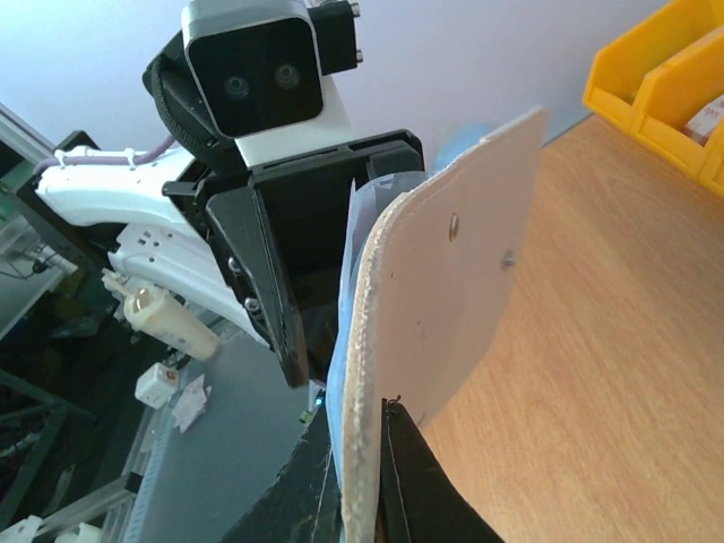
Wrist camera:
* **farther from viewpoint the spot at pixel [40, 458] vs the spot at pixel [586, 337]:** spot at pixel [40, 458]
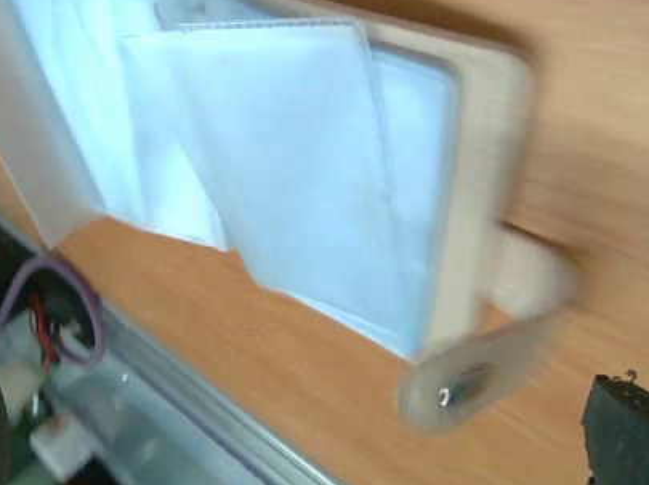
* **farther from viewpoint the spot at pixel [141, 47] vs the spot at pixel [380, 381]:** spot at pixel [380, 381]
